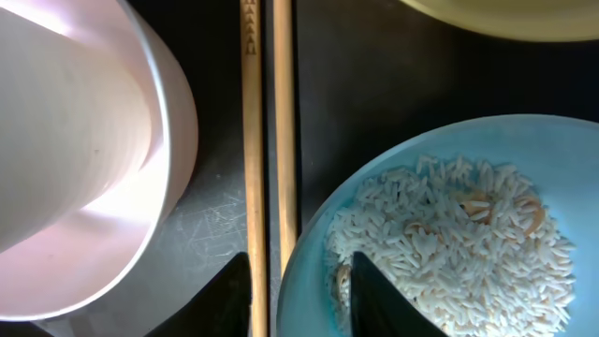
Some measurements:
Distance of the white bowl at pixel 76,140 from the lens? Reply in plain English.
Close to 82 millimetres.
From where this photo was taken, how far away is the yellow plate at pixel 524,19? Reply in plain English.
The depth is 106 millimetres.
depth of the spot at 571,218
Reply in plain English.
115 millimetres from the camera.
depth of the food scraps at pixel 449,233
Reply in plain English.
The camera is 116 millimetres from the food scraps at pixel 449,233.
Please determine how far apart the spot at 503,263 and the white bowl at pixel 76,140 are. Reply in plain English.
Looks like 149 millimetres.
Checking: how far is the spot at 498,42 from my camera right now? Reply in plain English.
I'd estimate 115 millimetres.
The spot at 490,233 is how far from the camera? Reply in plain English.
Around 115 millimetres.
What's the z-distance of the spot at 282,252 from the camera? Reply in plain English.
134 millimetres.
